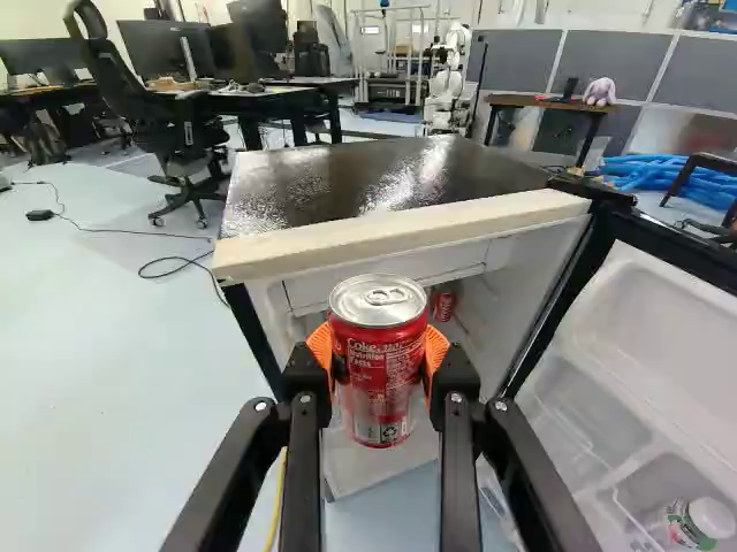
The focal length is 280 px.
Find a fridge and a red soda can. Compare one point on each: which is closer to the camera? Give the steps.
Fridge: pixel (404, 236), depth ≈ 27.7 cm
Red soda can: pixel (377, 375), depth ≈ 15.3 cm
Compare the depths: 15.3 < 27.7
Closer to the camera: red soda can
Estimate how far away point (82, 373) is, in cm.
102.4
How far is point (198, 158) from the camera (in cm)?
175.1
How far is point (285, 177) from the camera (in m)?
0.401
